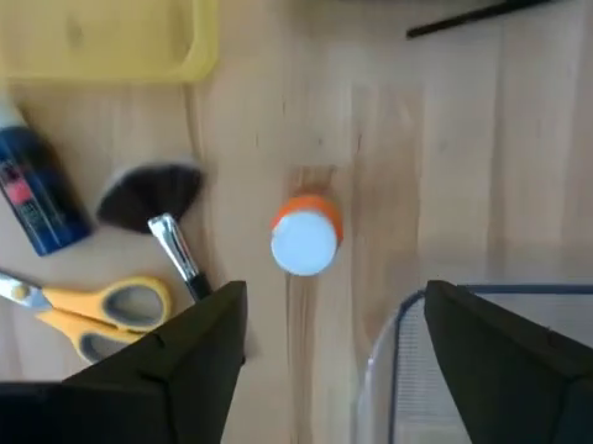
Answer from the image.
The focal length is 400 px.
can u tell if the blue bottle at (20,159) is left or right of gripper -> left
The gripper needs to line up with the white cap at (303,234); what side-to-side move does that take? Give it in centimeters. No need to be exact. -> left by 1
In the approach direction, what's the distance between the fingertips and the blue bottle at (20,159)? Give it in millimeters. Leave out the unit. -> 135
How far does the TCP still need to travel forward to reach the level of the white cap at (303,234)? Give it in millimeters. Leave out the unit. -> 54
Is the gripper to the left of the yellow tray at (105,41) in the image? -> No
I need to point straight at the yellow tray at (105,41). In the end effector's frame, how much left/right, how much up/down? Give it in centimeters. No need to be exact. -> left by 13, up by 8
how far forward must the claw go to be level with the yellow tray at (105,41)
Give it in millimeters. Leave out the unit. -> 172
